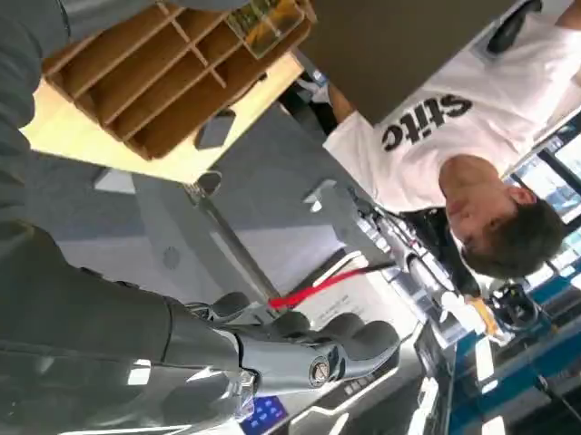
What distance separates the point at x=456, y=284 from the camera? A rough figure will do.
around 80 inches

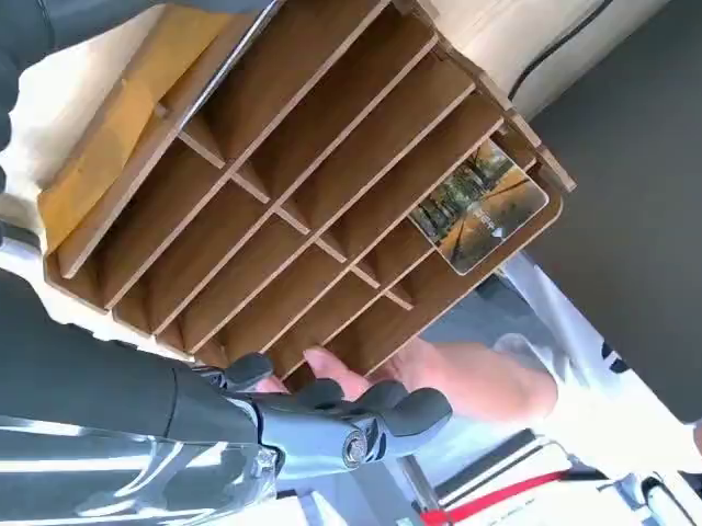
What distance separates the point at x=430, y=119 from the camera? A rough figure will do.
around 8 inches

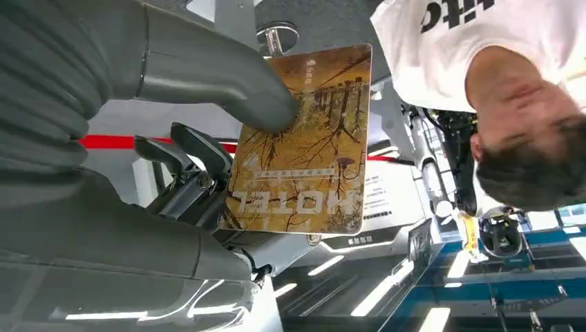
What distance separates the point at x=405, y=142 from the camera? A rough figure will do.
around 129 inches

